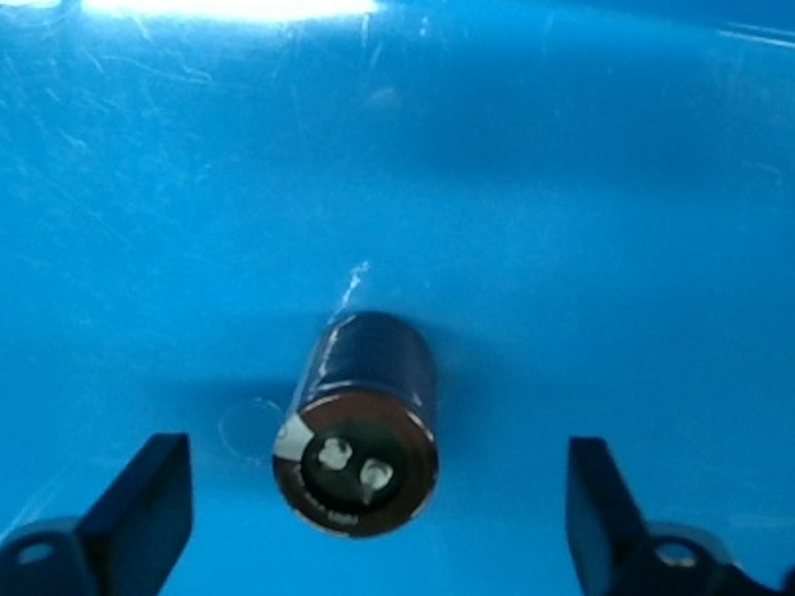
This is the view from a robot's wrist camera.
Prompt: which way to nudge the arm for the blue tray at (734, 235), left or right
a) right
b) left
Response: a

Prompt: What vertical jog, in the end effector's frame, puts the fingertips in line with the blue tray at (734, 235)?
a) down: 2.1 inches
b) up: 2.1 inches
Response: b

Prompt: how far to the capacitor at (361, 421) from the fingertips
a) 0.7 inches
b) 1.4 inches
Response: b

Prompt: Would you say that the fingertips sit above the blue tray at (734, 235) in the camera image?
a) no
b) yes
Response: a

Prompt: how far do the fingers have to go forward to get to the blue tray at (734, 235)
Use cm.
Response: 1.2 centimetres

